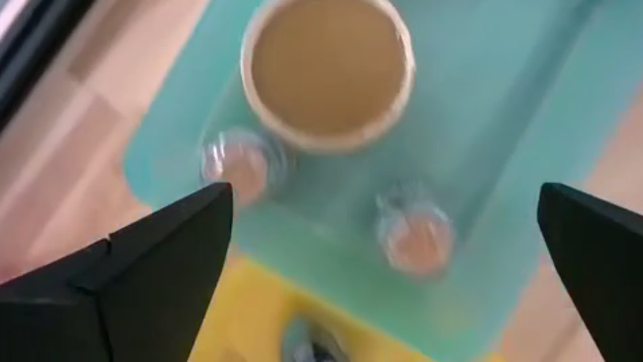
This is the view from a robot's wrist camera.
Operator: tcp to the round tan-topped jar along the approach axis, how far
Reply in plain English.
Robot: The forward distance from the fingertips along the tool axis to the round tan-topped jar is 5.1 centimetres.
Operator: in gripper frame, up/down to the round tan-topped jar? Reply in plain English.
Robot: Relative to where the jaws point in the wrist view, the round tan-topped jar is 2.4 centimetres up.
Operator: lateral offset of the round tan-topped jar from the end effector's fingertips. Reply in plain English.
Robot: The off-center distance of the round tan-topped jar from the gripper centerline is 1.7 centimetres to the left.
